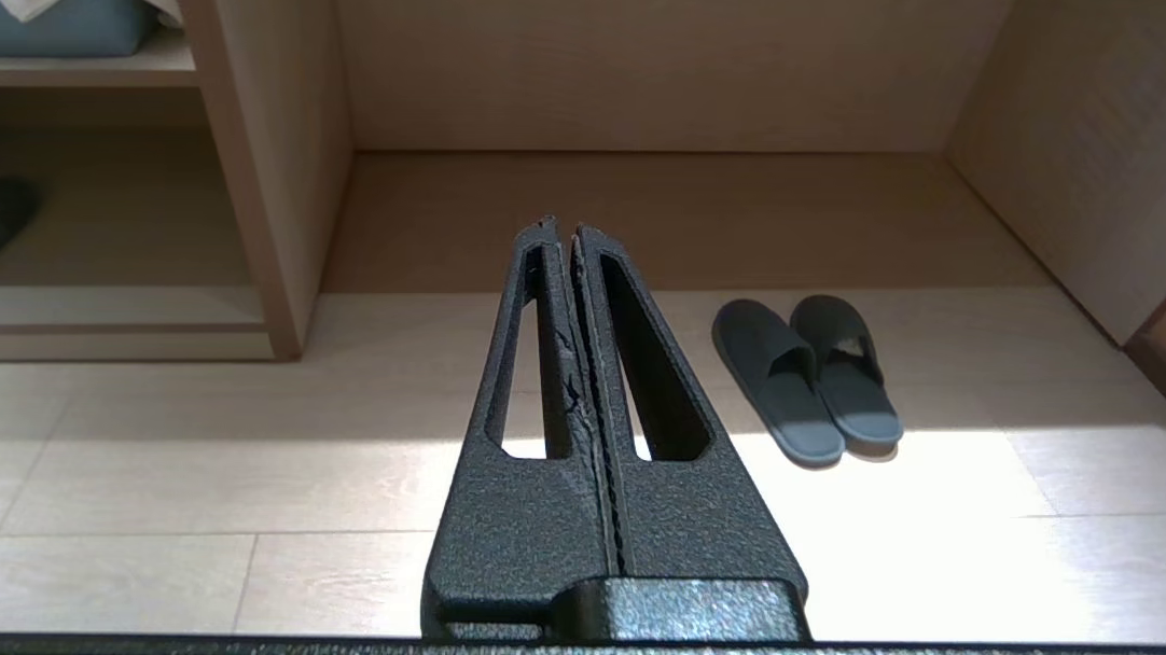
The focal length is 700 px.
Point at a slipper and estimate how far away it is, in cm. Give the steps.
Position in the image: (765, 354)
Edge pixels: (732, 301), (837, 461)
Span in pixels = √((837 - 732)² + (461 - 301)²) = 191 px
Real span ≈ 26.0 cm
Distance = focal length × real span / span in pixels = 700 × 26.0 / 191 = 95.3 cm
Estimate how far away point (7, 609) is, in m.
0.706
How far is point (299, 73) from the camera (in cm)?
93.3
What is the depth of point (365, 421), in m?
0.890
